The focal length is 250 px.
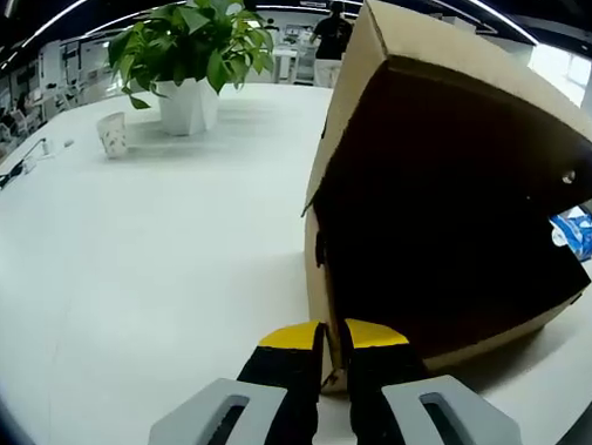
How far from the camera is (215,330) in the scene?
193 mm

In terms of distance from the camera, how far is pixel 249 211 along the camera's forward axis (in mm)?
310

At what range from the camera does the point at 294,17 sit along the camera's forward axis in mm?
4784

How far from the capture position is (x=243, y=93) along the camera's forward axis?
78.0 centimetres

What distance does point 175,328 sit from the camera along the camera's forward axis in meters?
0.189

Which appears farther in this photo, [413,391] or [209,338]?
[209,338]

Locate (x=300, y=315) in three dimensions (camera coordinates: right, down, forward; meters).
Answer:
(0.002, 0.082, 0.210)

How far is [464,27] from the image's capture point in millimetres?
3620

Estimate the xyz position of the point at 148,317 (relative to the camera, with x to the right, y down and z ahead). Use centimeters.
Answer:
(-14.3, 8.9, 19.2)

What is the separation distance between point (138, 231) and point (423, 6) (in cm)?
715.4

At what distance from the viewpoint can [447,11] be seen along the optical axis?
349.4cm

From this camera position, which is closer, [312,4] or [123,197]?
[123,197]

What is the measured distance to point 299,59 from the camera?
2497mm

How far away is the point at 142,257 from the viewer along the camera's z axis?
0.242 meters

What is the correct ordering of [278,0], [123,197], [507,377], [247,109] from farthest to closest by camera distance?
[278,0], [247,109], [123,197], [507,377]

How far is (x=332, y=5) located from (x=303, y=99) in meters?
2.389

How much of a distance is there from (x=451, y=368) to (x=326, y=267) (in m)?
0.161

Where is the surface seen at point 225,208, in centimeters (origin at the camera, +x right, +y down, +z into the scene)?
(-9.2, -1.7, 31.3)

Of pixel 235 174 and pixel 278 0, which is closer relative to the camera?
pixel 235 174

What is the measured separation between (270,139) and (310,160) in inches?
4.51

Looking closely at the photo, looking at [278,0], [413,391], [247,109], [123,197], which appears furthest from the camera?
[278,0]

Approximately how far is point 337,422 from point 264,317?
0.355 ft

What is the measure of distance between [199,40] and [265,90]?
527mm
